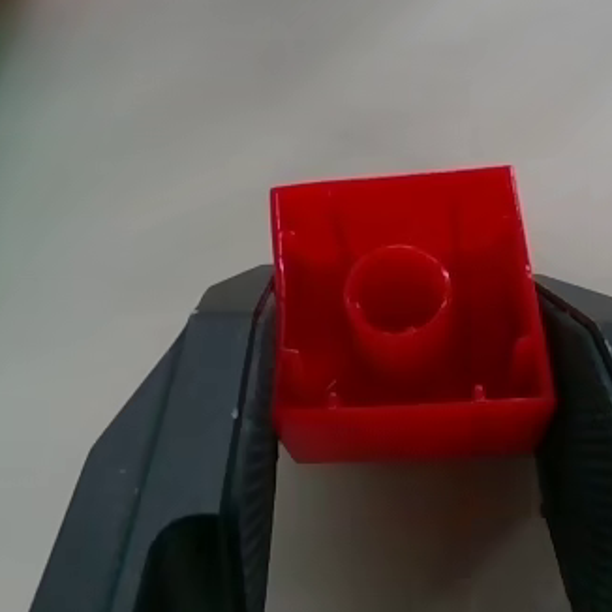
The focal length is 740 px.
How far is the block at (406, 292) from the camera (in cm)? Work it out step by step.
Actual span ≈ 3.5 cm
Edge pixels: (399, 177), (417, 458)
Span in the image = sqrt((417 - 399)^2 + (458 - 177)^2) = 282 px
Depth = focal length * actual span / span in the image = 740 * 3.5 / 282 = 9.2 cm
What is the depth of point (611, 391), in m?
0.069
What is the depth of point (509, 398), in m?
0.079
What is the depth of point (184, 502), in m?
0.061
